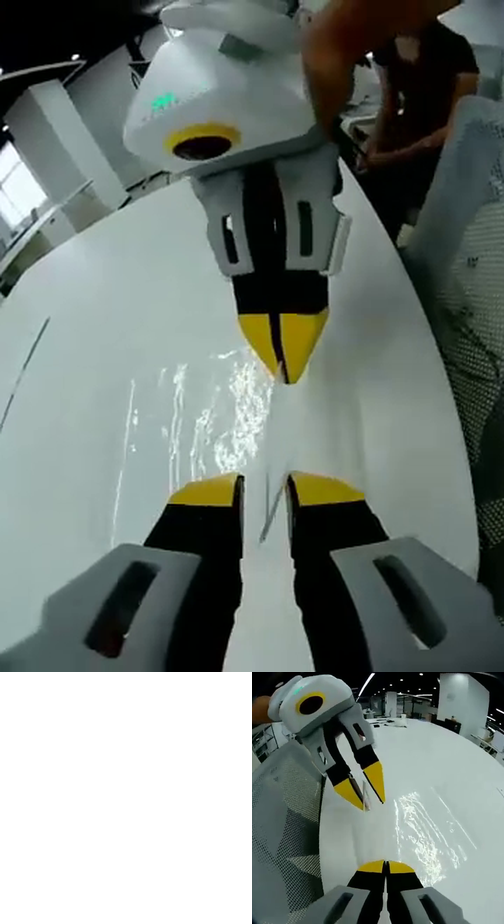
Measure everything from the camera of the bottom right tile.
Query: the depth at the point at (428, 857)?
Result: about 13.7 centimeters
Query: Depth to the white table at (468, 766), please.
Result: about 32.5 centimeters
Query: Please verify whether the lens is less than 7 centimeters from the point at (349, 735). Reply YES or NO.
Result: NO
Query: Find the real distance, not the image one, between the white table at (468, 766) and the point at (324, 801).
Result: about 51.1 centimeters
